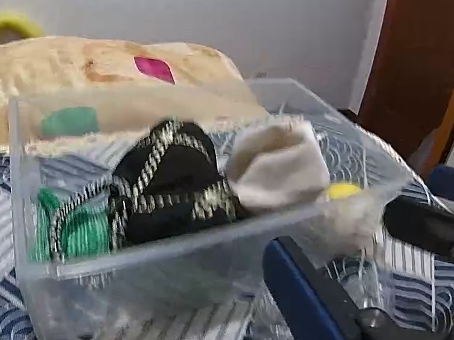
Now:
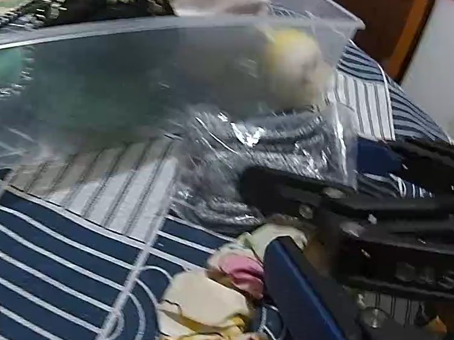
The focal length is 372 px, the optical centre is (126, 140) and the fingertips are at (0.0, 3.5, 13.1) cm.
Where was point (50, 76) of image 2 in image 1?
[132, 272]
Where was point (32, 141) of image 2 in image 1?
[112, 307]
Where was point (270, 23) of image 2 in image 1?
[328, 200]
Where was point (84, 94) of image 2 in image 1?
[161, 279]
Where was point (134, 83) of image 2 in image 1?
[206, 272]
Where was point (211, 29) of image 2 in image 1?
[277, 227]
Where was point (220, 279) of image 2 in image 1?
out of view
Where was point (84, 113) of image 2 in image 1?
[160, 291]
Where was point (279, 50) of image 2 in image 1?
[334, 216]
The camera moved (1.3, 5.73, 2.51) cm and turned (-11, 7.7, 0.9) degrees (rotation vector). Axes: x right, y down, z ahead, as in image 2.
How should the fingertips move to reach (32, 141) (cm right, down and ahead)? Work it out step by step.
In image 1: (112, 307)
Lens distortion: too large to triangulate
Estimated depth ~ 16.6 cm
Right of the camera = (x - centre x) * depth / focal length = (32 - 126) * 16.6 / 372 = -4.2 cm
Down from the camera = (y - centre y) * depth / focal length = (141 - 140) * 16.6 / 372 = 0.0 cm
From the fingertips = (right, down, depth) - fingertips = (-4.2, 0.0, 16.6) - (0.0, 3.5, 13.1) = (-4.2, -3.5, 3.5) cm
Between the fingers? no
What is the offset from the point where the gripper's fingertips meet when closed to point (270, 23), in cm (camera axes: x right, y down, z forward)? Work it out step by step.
In image 1: (328, 200)
Lens distortion: too large to triangulate
Estimated depth ~ 16.7 cm
Right of the camera ~ 7.1 cm
Down from the camera ~ -5.8 cm
From the fingertips = (right, down, depth) - fingertips = (7.1, -5.8, 16.7) - (0.0, 3.5, 13.1) = (7.1, -9.3, 3.6) cm
Between the fingers? no
